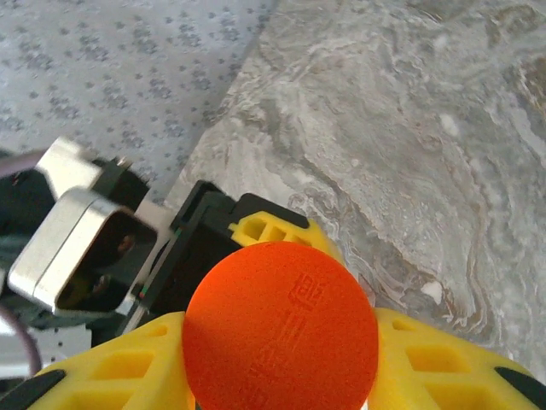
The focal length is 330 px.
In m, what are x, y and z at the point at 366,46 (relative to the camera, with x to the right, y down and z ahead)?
(0.131, -0.225, 0.470)

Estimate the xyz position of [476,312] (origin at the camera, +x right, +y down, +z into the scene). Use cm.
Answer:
(18.3, 9.7, 29.9)

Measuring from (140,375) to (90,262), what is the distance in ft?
0.21

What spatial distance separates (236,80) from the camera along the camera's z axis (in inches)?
26.00

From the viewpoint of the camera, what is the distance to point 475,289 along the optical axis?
0.997 feet

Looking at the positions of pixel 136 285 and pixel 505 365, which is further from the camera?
pixel 136 285

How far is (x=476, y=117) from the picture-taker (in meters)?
0.35

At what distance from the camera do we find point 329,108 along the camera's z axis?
18.96 inches

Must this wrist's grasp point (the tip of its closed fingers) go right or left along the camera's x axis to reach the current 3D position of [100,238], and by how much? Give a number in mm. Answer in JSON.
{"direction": "left", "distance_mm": 63}

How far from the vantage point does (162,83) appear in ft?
2.15

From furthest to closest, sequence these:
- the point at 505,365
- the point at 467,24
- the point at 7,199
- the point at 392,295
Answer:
1. the point at 467,24
2. the point at 392,295
3. the point at 7,199
4. the point at 505,365

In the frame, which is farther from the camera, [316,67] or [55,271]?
[316,67]

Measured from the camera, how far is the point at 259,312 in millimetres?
78

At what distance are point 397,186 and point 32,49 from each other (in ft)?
1.93

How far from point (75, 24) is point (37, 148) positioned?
22.2 centimetres

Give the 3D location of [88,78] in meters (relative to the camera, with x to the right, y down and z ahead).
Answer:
(-0.328, -0.225, 0.583)

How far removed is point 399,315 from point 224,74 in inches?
28.43

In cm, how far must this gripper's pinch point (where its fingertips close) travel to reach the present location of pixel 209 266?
10.3

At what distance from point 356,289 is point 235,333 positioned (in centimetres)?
3.0

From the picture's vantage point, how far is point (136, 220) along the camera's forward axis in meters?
0.13

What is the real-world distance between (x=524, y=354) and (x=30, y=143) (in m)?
0.74

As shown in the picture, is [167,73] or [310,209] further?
[167,73]

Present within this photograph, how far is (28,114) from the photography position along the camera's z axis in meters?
0.56

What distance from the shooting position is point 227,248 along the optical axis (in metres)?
0.19

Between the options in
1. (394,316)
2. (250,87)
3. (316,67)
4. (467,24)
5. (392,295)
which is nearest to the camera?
(394,316)

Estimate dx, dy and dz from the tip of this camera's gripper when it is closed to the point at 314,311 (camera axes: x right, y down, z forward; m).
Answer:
(0.008, -0.011, -0.016)

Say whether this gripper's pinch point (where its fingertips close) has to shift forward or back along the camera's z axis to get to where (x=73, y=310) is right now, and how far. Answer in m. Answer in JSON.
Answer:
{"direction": "forward", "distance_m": 0.026}
